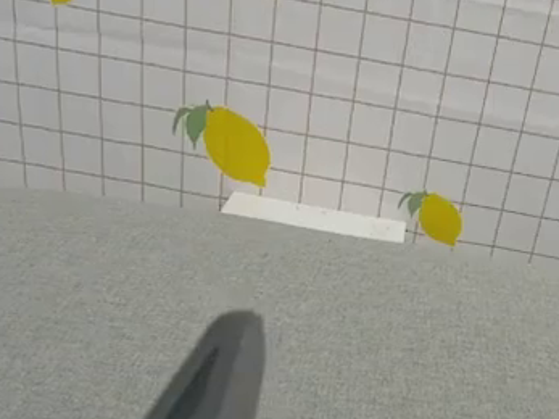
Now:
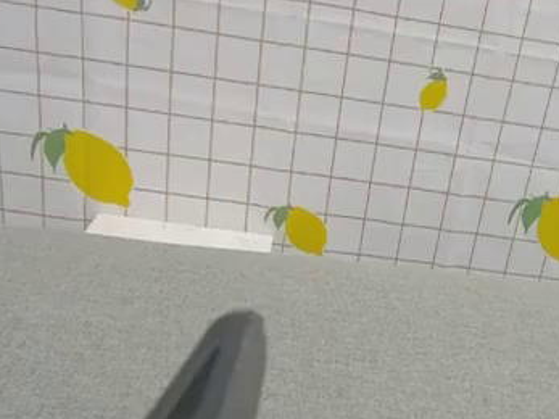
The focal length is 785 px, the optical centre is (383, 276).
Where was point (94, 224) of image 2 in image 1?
[229, 203]
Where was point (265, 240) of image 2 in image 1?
[398, 227]
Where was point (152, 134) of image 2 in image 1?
[292, 114]
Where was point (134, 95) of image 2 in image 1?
[277, 73]
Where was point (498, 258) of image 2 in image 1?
out of view
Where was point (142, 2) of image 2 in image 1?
out of view
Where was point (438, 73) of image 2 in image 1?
out of view
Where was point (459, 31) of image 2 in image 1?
out of view
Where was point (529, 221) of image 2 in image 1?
out of view
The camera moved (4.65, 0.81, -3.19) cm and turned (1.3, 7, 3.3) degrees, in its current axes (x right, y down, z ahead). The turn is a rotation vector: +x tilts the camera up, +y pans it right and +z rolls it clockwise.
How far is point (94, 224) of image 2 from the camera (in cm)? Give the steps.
In image 1: (229, 203)
Lens distortion: small
Without the rotation = (229, 203) rotated by (-1.3, -7, -3.3) degrees = (123, 231)
Parallax in x = 123 - 94 = 29 px
Pixels from centre = 123 - 383 = -260 px
Depth = (focal length * move right - pixels from centre * move ahead) / parallax = (785 * 4.65 - (-260) * (-3.19)) / 29 = (3650.25 - 829.4) / 29 = 2820.85 / 29 = 97.3 cm
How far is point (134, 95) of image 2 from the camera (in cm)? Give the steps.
In image 1: (277, 73)
Lens distortion: small
Without the rotation = (277, 73) rotated by (-1.3, -7, -3.3) degrees = (167, 96)
Parallax in x = 167 - 134 = 33 px
Pixels from centre = 167 - 383 = -216 px
Depth = (focal length * move right - pixels from centre * move ahead) / parallax = (785 * 4.65 - (-216) * (-3.19)) / 33 = (3650.25 - 689.04) / 33 = 2961.21 / 33 = 89.7 cm
